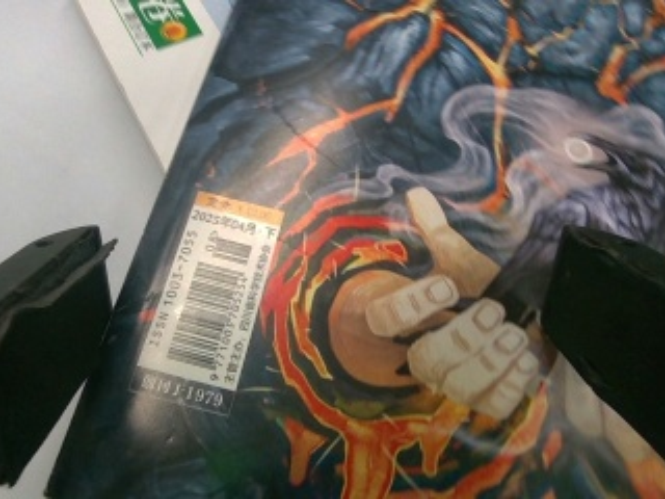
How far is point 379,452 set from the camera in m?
0.087

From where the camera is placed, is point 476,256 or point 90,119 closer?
point 476,256

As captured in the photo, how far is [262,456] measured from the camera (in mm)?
84

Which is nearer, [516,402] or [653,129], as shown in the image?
[516,402]

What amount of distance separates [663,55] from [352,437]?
13.6cm

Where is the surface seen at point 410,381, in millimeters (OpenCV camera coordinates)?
(15, 26, 91)

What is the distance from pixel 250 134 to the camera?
10.1cm

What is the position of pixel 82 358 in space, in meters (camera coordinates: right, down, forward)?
(-0.045, 0.020, 0.078)

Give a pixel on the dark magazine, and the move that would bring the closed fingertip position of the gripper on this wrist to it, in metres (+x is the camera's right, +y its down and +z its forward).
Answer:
(439,208), offset (0.022, -0.011, -0.009)

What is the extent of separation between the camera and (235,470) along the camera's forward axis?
82 mm

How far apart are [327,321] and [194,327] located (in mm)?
27

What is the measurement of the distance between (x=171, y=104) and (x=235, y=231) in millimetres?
44

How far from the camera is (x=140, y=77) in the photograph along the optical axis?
0.383 ft

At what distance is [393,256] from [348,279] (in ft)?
0.037

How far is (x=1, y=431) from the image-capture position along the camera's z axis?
0.058m

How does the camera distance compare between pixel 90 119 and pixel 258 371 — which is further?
pixel 90 119

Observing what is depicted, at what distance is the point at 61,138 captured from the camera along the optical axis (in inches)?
5.00

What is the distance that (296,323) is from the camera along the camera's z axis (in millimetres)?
91
